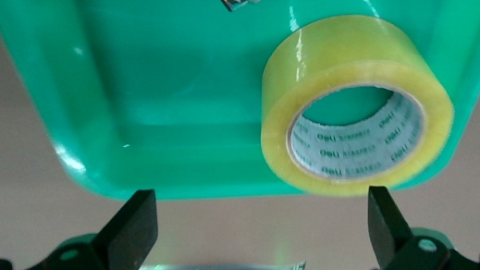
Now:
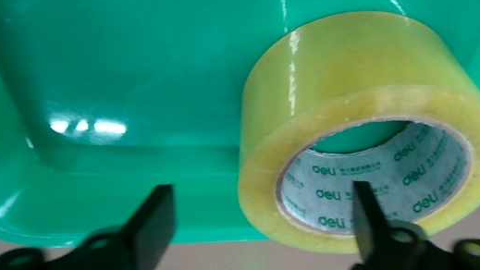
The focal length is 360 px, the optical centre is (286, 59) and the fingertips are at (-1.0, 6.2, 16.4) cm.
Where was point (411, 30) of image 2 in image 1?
[374, 25]
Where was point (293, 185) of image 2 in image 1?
[302, 145]
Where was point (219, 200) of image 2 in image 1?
[250, 164]
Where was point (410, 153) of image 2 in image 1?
[390, 120]
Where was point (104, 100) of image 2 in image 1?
[166, 90]
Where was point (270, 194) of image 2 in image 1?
[283, 145]
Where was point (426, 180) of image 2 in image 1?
[400, 137]
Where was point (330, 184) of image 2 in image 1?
[331, 146]
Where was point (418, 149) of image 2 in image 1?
[395, 116]
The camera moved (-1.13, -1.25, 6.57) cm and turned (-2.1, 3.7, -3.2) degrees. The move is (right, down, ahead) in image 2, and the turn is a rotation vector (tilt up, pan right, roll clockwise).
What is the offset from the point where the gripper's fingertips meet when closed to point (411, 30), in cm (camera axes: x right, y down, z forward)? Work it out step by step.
Same point in image 1: (374, 25)
Lens distortion: small
With the camera's turn undone = (374, 25) rotated by (2.1, -3.7, 3.2) degrees = (352, 16)
Parallax in x = 352 - 411 = -59 px
Pixels from centre = 352 - 286 = 66 px
Depth = (focal length * move right - pixels from centre * move ahead) / parallax = (360 * (-1.13) - 66 * 6.57) / (-59) = (-406.8 - 433.62) / (-59) = -840.42 / (-59) = 14.2 cm
Right of the camera = (x - centre x) * depth / focal length = (411 - 286) * 14.2 / 360 = 4.9 cm
Down from the camera = (y - centre y) * depth / focal length = (30 - 59) * 14.2 / 360 = -1.1 cm
From the fingertips = (right, down, depth) - fingertips = (4.9, -1.1, 14.2) - (-1.0, 6.2, 16.4) = (5.9, -7.3, -2.2) cm
If I closed now, would that point be between the fingertips? no
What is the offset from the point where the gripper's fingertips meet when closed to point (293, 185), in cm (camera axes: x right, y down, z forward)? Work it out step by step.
Same point in image 1: (302, 145)
Lens distortion: small
With the camera's turn undone = (302, 145) rotated by (2.1, -3.7, 3.2) degrees = (274, 131)
Parallax in y = 131 - 185 = -54 px
Pixels from centre = 131 - 59 = 72 px
Depth = (focal length * move down - pixels from centre * move ahead) / parallax = (360 * (-1.25) - 72 * 6.57) / (-54) = (-450 - 473.04) / (-54) = -923.04 / (-54) = 17.1 cm
Right of the camera = (x - centre x) * depth / focal length = (293 - 286) * 17.1 / 360 = 0.3 cm
Down from the camera = (y - centre y) * depth / focal length = (185 - 59) * 17.1 / 360 = 6.0 cm
From the fingertips = (right, down, depth) - fingertips = (0.3, 6.0, 17.1) - (-1.0, 6.2, 16.4) = (1.3, -0.2, 0.7) cm
If I closed now, would that point be between the fingertips? maybe
